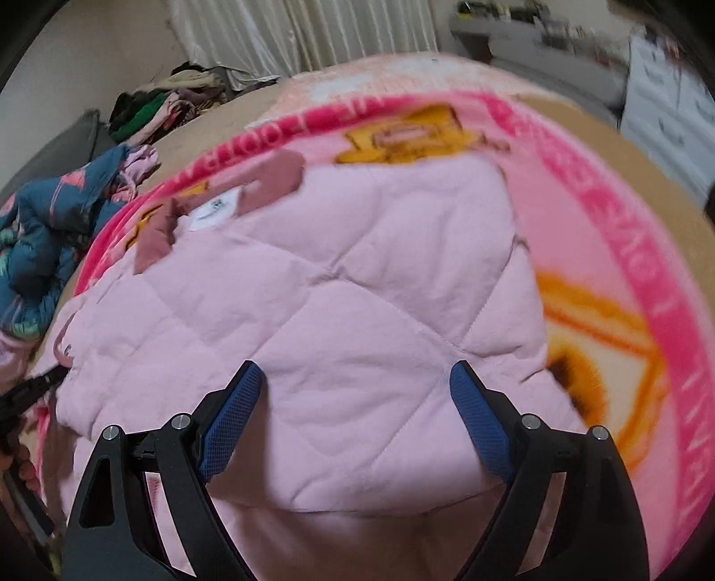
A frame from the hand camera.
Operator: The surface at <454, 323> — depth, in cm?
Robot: 11.2 cm.
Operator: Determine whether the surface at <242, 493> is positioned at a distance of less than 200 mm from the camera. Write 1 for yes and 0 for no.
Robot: 1
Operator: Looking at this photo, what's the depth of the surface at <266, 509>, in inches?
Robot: Roughly 3.4 in from the viewpoint.
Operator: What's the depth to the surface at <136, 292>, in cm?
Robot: 17.3 cm from the camera.
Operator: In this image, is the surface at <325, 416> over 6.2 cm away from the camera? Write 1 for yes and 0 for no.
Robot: 1
